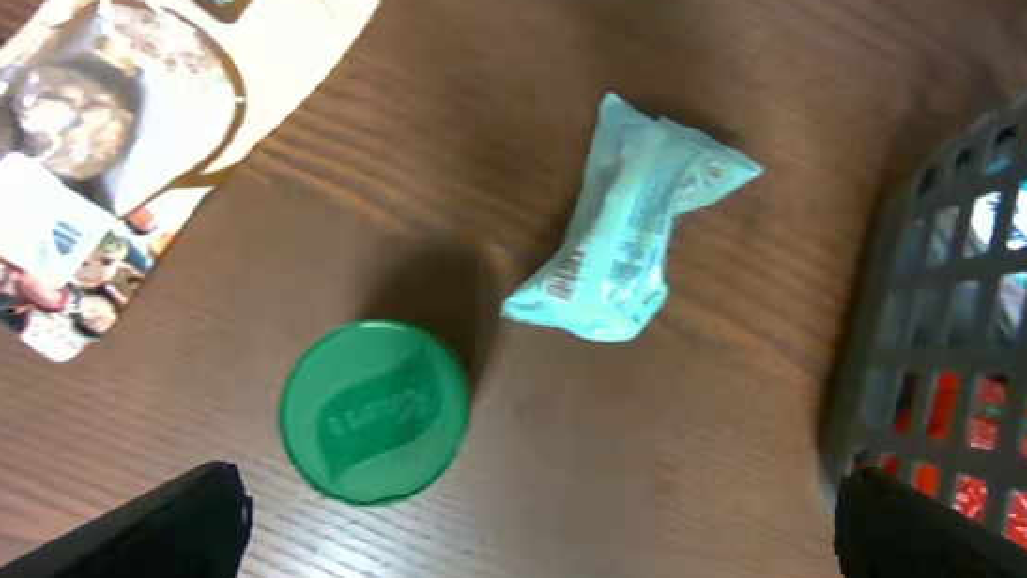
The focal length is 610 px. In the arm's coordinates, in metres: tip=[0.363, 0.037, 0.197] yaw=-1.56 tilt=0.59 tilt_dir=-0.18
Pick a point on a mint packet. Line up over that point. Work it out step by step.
Mint packet: at (661, 169)
Spot straight below the gripper: (482, 400)
Offset right in the image ≈ 0.074 m
Offset up in the image ≈ 0.104 m
Image right, in the arm's axes = (cos(yaw), sin(yaw)) = (cos(-1.56), sin(-1.56)) = (0.011, -1.000)
Image up, in the arm's axes = (-sin(yaw), cos(yaw)) = (1.000, 0.011)
Move = offset right × image right + offset up × image up = 0.074 × (0.011, -1.000) + 0.104 × (1.000, 0.011) = (0.105, -0.073) m
Target = tip + move = (0.363, 0.037) + (0.105, -0.073) = (0.468, -0.036) m
Length of the move = √(0.105² + (-0.073)²) = 0.128 m
Lined up before the move (within 0.02 m)? 0.128 ≥ 0.02, so no
